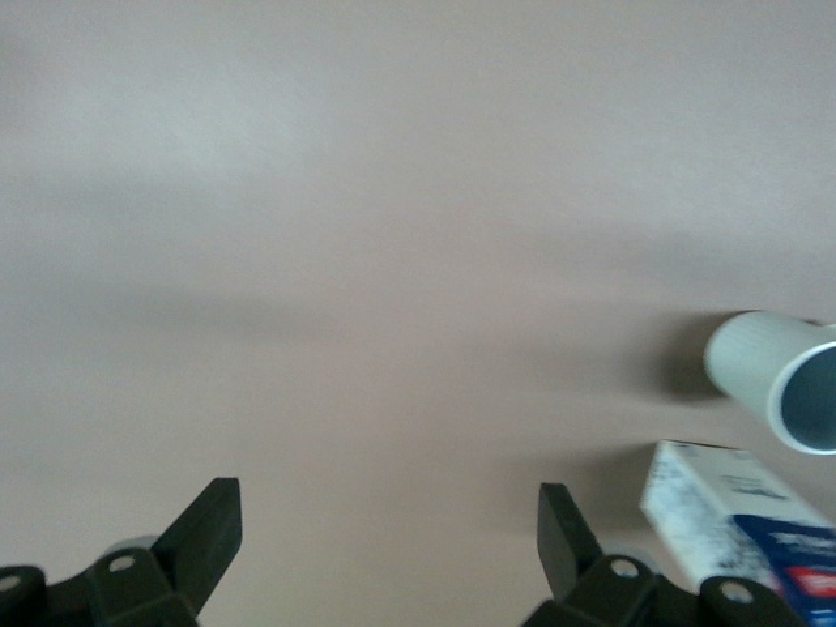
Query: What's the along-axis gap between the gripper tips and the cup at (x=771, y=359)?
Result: 18.8 centimeters.
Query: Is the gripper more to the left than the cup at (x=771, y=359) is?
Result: Yes.
